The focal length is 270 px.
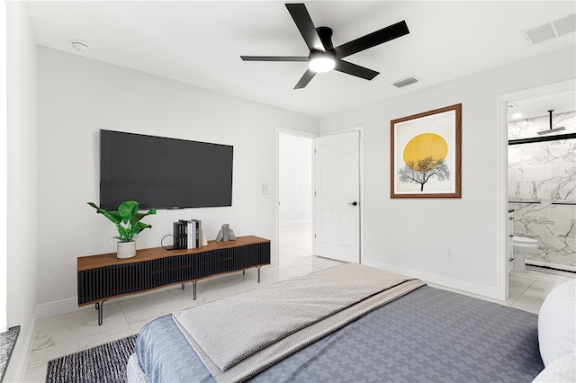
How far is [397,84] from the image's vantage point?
3.49 meters

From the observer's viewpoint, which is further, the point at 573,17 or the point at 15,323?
the point at 573,17

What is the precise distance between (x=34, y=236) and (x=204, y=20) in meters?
2.34

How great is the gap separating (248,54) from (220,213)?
2047mm

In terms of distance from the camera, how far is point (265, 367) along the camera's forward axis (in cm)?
96

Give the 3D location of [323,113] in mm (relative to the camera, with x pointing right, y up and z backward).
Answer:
(623, 1365, -4801)

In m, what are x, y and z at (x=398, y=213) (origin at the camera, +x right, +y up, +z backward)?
(1.57, -0.31, -3.90)

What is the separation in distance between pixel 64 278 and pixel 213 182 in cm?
183

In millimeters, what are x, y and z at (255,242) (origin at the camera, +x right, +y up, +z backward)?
(-427, -661, -3559)

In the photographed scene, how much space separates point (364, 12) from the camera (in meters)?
2.05

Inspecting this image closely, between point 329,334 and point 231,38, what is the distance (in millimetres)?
2414

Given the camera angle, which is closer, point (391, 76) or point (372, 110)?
point (391, 76)

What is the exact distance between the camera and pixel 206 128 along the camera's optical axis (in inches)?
143

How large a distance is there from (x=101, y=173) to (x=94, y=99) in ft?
2.53

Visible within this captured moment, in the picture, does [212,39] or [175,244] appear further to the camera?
[175,244]

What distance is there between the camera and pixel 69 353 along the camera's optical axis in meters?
1.99

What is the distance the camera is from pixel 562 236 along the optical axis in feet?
13.7

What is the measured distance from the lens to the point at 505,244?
2.98 meters

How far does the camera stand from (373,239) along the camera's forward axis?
419 cm

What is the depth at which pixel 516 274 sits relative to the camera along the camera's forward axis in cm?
385

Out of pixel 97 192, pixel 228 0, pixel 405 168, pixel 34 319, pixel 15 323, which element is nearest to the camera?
pixel 15 323

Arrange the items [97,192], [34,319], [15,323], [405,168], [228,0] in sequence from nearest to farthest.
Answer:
[15,323], [228,0], [34,319], [97,192], [405,168]

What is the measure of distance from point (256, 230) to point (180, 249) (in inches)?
52.5
